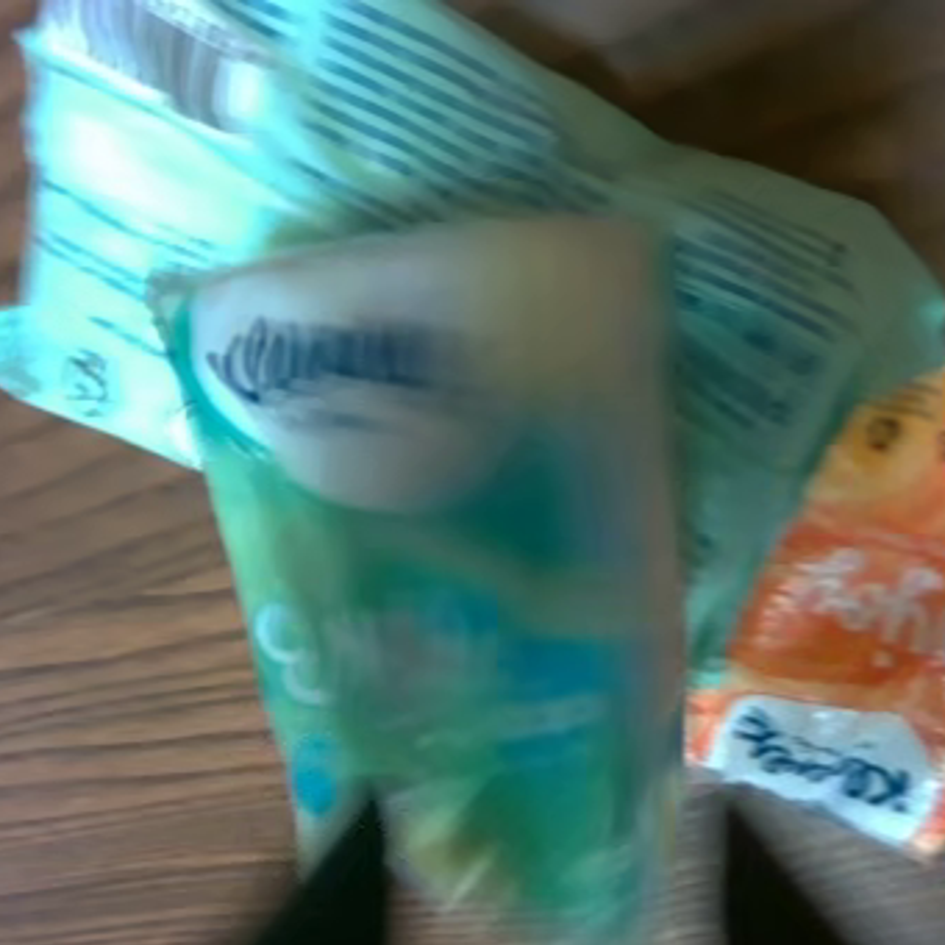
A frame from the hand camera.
Q1. Give an estimate of the overall length of the green packet at x=423, y=371. I need it in inches. Tell me briefly.
A1. 3 inches, roughly.

Q2. Measure the width of the green packet at x=423, y=371 from the image. I need it in inches. Tell me briefly.
A2. About 2 inches.

Q3. What's the depth of the green packet at x=423, y=371 in this frame? I need it in inches. Tell me briefly.
A3. Maybe 3 inches.

